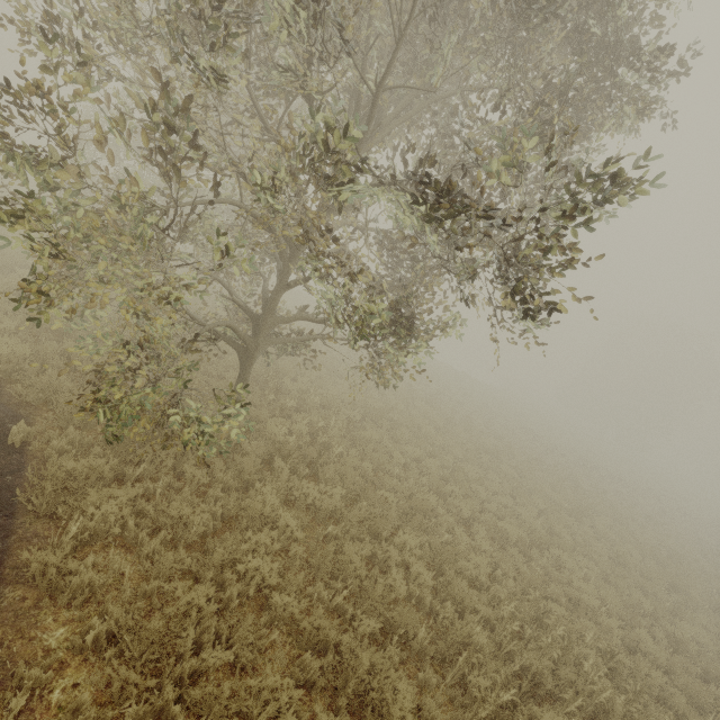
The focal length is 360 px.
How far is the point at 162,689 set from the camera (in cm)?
361

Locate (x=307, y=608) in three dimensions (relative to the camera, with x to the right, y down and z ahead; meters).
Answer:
(-0.79, 3.77, 5.46)

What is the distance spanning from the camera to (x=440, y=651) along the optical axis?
5.77m

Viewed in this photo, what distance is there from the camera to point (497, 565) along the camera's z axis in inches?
342

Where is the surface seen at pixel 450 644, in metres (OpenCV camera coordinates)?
(1.46, 4.58, 5.80)

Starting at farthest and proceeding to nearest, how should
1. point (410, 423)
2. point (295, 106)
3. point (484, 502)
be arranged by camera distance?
point (295, 106) → point (410, 423) → point (484, 502)

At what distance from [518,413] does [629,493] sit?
9888 mm

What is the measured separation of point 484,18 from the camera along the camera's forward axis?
5.69m

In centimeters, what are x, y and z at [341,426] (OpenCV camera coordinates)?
(-53, 191, 1030)

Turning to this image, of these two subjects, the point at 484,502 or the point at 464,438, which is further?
the point at 464,438

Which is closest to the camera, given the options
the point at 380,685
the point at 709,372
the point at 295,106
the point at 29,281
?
the point at 29,281

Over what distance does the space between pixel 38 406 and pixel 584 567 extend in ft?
47.1

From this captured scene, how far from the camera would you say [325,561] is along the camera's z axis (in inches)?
235

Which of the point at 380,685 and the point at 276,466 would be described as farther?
the point at 276,466

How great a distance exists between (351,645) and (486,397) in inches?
1109

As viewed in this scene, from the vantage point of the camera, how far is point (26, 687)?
322cm

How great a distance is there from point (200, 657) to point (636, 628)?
10839 mm

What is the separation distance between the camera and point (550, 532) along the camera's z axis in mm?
11875

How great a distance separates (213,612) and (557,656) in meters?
5.92

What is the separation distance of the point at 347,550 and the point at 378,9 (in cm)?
897

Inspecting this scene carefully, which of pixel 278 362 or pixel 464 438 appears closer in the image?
pixel 278 362

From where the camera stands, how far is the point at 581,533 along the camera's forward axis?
1311cm
